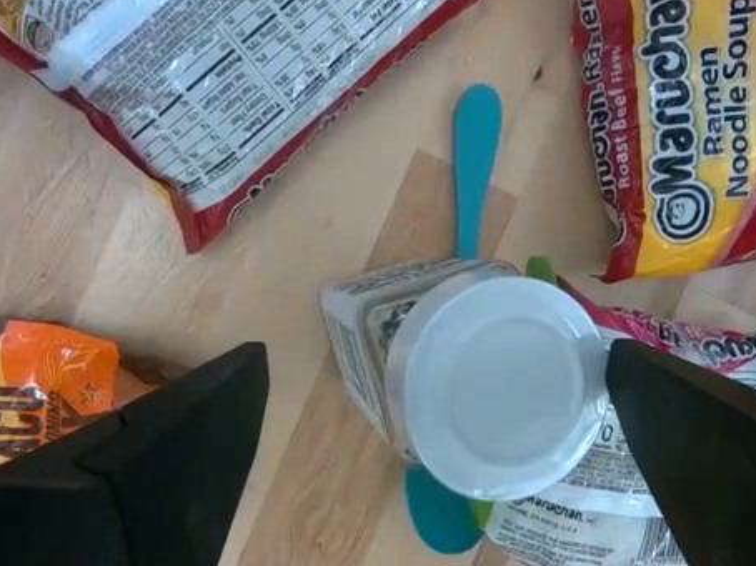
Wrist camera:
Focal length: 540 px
First claim: the white lid near (503, 385) is closer to the camera than the teal utensil near (473, 135). Second claim: the teal utensil near (473, 135) is closer to the camera than the white lid near (503, 385). Which should be accepted, the second claim or the first claim?
the first claim
Flicking between left and right images of a stereo camera here, which would appear to jump more: the white lid near (503, 385) or the teal utensil near (473, 135)?
the white lid
